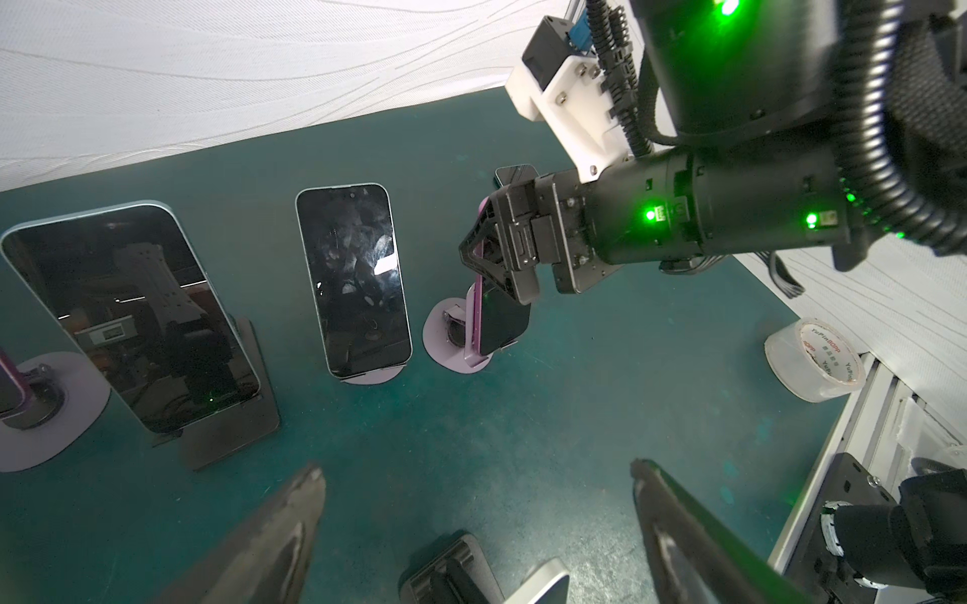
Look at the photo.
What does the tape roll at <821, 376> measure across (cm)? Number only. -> 10.4
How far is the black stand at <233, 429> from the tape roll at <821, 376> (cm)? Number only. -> 64.1
